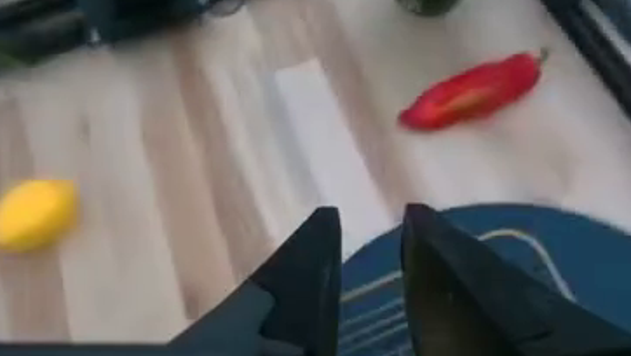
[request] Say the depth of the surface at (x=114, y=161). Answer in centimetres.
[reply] 49.2 cm
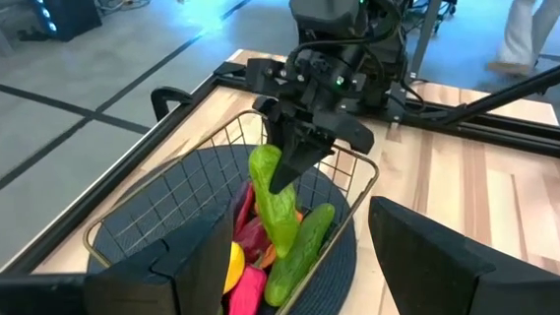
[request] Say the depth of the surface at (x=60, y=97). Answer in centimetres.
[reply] 225.9 cm
